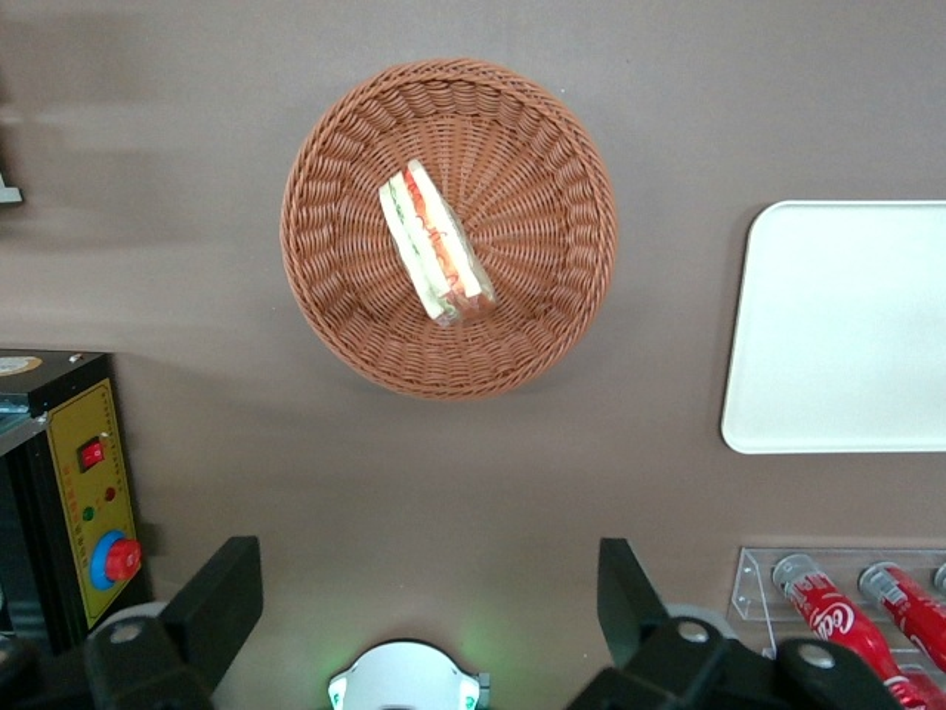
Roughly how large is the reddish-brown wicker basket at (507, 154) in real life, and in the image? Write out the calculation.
True span ≈ 29.0 cm
Edge pixels: (448, 61), (448, 398)
Apparent span = 398 - 61 = 337 px
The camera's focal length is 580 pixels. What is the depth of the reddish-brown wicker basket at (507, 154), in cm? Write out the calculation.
Distance from the camera = focal length × true span / apparent span = 580 × 29.0 / 337 = 49.9 cm
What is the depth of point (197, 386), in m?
0.601
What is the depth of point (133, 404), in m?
0.606
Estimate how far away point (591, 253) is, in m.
0.515
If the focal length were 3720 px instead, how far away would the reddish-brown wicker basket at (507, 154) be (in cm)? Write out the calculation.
Distance from the camera = focal length × true span / apparent span = 3720 × 29.0 / 337 = 320.1 cm
